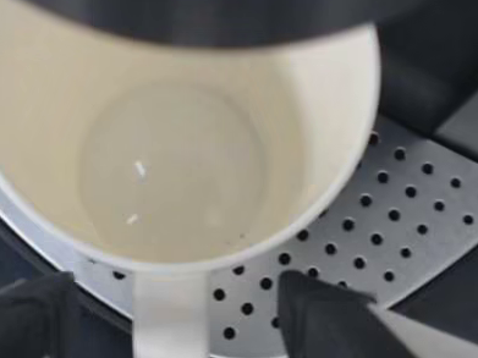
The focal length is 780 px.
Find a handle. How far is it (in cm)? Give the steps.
Location: (171, 337)
Endpoints: (132, 327), (208, 326)
Span in pixels = sqrt((208 - 132)^2 + (327 - 326)^2) = 76 px
True span ≈ 1.5 cm
Depth = focal length * true span / span in pixels = 780 * 1.5 / 76 = 15.4 cm
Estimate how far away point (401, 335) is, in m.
0.086
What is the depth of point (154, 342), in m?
0.151
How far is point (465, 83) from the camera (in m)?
0.197
